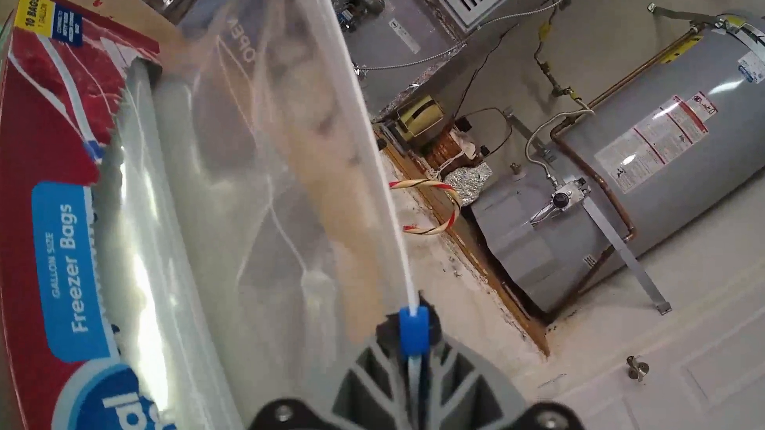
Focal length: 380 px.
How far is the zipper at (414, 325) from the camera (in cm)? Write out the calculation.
Physical size ~ 1.4 cm
Endpoints: (413, 308), (416, 356)
Apparent size = sqrt((416 - 413)**2 + (356 - 308)**2) = 48 px
Distance = focal length * physical size / apparent size = 380 * 1.4 / 48 = 11.1 cm
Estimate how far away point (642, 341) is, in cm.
124.4
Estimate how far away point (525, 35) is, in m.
1.74
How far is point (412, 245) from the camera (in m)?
1.35
